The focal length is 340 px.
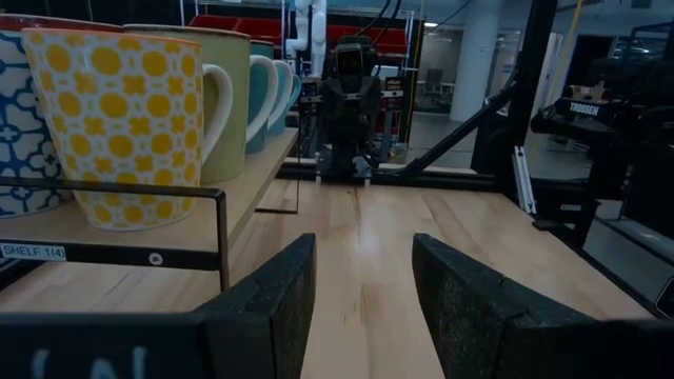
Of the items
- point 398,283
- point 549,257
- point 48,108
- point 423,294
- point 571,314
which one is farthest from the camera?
point 549,257

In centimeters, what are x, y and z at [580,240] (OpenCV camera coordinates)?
(56.9, 11.3, 79.6)

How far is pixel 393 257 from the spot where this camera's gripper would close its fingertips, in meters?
0.384

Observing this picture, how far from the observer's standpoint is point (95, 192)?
0.189m

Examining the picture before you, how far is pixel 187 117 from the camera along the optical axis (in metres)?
0.200

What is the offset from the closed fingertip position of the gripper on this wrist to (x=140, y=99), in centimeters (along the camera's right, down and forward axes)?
(-11.3, -6.7, 6.6)

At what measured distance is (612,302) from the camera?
0.411 metres

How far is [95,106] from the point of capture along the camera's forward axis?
16.9cm

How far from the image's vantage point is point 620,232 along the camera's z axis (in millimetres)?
2780

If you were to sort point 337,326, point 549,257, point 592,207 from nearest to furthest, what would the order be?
point 337,326, point 549,257, point 592,207

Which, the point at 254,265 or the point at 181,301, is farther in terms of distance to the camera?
the point at 254,265

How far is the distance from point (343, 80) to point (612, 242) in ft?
9.957

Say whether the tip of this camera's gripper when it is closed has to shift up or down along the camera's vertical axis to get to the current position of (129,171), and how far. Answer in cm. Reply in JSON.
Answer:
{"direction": "up", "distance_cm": 3.1}

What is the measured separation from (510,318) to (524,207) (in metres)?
0.716

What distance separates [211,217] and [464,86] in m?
4.843

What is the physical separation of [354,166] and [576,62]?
181.58 inches

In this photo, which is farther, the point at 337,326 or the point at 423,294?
the point at 337,326

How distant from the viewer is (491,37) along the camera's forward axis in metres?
4.257

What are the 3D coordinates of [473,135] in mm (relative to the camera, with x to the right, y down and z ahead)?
(314, -135, 799)

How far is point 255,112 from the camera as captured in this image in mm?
352

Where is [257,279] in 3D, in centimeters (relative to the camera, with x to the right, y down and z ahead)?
(-1.8, 1.9, 7.4)

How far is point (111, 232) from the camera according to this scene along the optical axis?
19.9cm

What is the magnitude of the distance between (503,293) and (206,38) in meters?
0.261

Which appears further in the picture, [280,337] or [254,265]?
[254,265]

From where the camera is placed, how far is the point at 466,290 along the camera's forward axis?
72mm

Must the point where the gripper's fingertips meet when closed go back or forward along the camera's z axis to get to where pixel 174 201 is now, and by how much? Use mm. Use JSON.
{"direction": "forward", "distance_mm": 99}

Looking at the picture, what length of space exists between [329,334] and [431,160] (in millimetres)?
514
